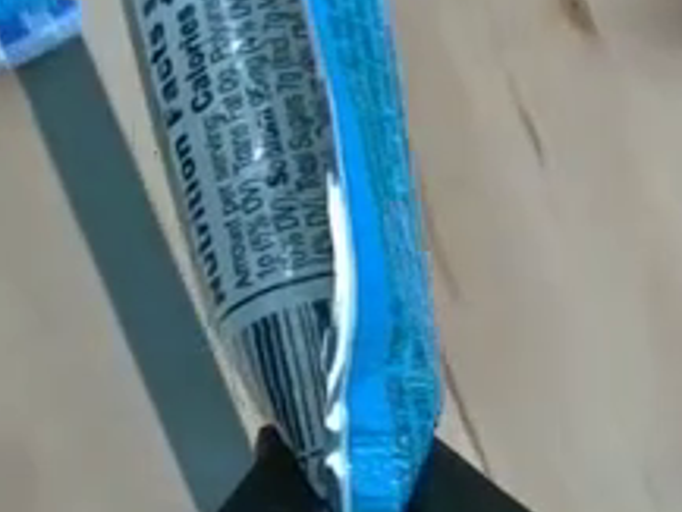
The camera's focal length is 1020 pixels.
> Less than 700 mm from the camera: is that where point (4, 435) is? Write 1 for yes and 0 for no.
1
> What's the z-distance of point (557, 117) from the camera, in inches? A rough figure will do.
13 in
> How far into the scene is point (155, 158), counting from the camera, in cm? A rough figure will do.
33 cm
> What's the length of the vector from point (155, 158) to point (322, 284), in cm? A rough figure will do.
25 cm
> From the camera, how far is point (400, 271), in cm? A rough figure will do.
9 cm
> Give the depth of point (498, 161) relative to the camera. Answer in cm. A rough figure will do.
33 cm
